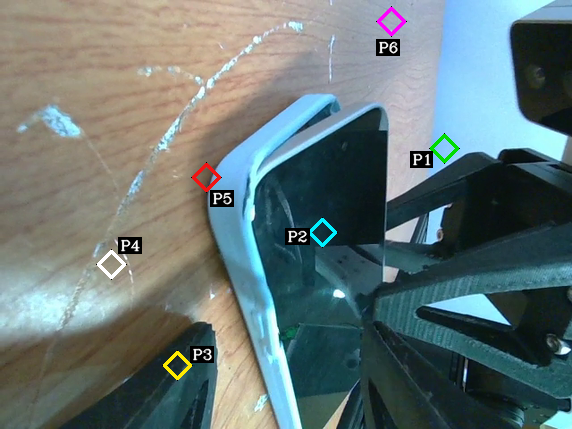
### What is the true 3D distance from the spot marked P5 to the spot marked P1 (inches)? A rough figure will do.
22

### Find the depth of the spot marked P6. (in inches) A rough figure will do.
9

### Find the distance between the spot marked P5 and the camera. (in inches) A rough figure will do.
4

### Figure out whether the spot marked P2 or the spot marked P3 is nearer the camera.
spot marked P3

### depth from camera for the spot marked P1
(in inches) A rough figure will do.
22

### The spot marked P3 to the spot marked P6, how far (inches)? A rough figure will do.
10

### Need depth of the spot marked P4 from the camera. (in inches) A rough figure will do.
3

